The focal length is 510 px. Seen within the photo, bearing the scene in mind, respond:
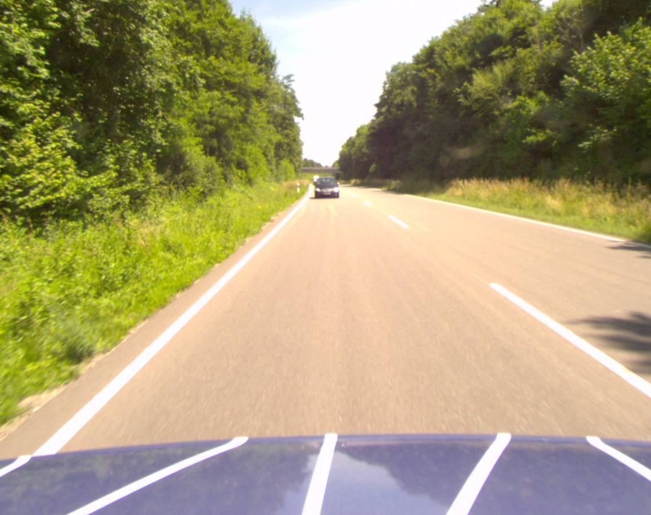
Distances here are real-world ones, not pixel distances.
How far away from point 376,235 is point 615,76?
42.5ft

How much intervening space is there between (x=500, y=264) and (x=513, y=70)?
25273mm

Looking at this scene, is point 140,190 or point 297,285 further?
point 140,190

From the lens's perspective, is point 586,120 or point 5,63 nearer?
point 5,63

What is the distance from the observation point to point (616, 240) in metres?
11.6

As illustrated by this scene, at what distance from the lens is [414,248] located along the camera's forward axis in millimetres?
11306

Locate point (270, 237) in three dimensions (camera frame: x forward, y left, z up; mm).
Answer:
(14057, 1494, 601)

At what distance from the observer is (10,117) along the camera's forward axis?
10.2 m

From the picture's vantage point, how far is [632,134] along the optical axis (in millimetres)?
20162

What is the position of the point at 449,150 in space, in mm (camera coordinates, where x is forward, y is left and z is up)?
(44500, -11091, 9600)

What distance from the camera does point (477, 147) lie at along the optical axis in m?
36.3

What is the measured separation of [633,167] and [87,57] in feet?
63.7

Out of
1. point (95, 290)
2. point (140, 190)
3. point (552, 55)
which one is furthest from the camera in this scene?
point (552, 55)

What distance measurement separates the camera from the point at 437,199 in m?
30.5

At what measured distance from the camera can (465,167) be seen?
3933 centimetres

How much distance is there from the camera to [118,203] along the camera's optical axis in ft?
42.9

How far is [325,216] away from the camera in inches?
807

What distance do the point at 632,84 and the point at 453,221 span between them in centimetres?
1029

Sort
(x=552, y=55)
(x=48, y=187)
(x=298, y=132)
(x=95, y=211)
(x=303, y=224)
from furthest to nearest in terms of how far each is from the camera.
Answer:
(x=298, y=132), (x=552, y=55), (x=303, y=224), (x=95, y=211), (x=48, y=187)

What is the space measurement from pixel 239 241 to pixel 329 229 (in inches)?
123

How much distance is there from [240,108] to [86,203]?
17.4 m

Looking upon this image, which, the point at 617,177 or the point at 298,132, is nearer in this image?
the point at 617,177

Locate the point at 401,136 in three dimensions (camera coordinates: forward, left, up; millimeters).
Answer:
(75703, -11686, 18408)
